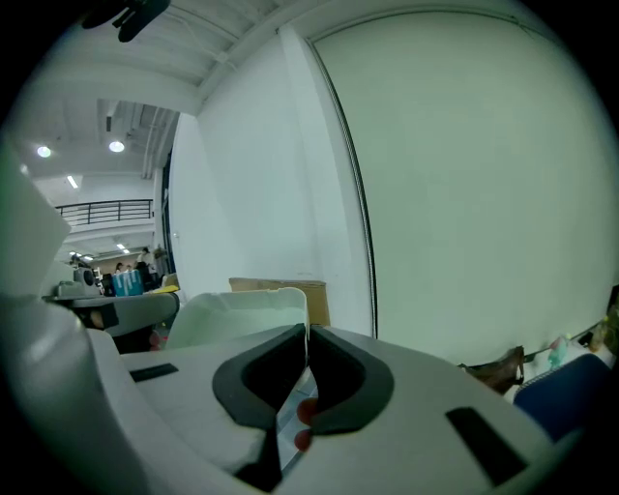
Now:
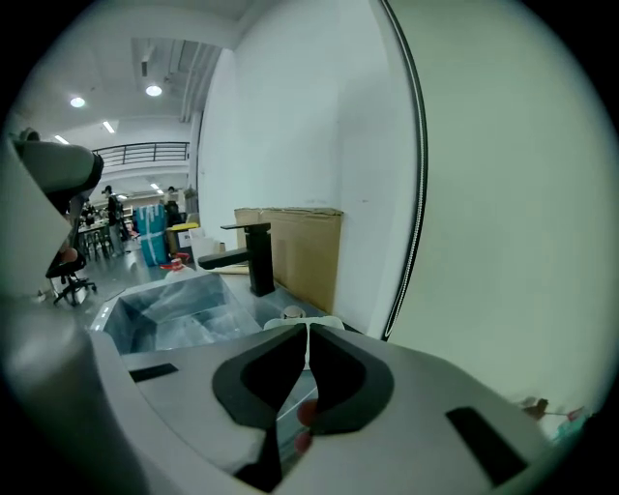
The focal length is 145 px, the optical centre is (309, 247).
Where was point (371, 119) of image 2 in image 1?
[333, 226]
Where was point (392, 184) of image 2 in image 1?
[350, 265]
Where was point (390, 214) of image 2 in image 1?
[352, 281]
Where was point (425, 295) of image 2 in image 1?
[391, 312]
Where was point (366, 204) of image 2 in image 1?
[338, 277]
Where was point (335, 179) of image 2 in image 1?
[315, 259]
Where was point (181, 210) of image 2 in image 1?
[152, 270]
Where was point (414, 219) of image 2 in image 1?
[369, 267]
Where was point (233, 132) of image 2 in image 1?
[212, 207]
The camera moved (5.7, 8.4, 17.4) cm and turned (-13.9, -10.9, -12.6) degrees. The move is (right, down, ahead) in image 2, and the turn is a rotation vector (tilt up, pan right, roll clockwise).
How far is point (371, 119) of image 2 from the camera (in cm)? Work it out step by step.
In image 1: (333, 226)
Lens distortion: too large to triangulate
Depth by eye ≈ 18.1 cm
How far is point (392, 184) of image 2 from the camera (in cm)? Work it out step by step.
In image 1: (350, 265)
Lens distortion: too large to triangulate
Depth by eye ≈ 18.8 cm
